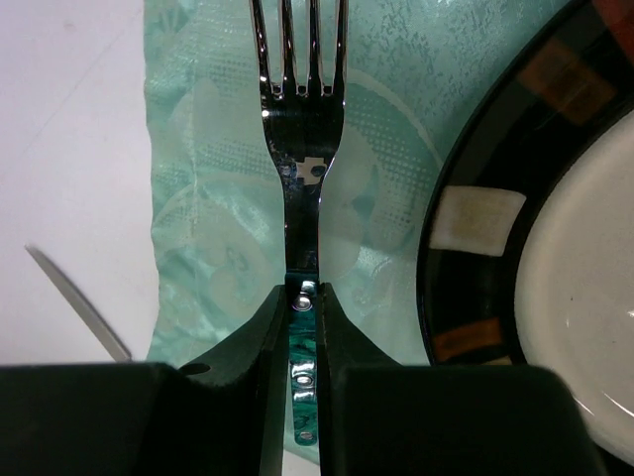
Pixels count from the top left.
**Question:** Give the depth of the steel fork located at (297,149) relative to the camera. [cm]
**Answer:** That's 11.7 centimetres.

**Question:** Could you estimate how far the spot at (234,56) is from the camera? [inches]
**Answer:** Roughly 6.2 inches from the viewpoint.

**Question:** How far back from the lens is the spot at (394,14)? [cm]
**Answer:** The camera is 12.7 centimetres from the spot at (394,14).

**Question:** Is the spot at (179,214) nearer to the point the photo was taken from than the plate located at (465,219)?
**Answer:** No

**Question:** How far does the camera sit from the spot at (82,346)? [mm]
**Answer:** Roughly 313 millimetres from the viewpoint.

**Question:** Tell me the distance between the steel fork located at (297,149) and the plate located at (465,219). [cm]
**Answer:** About 6.0 centimetres, straight-line.

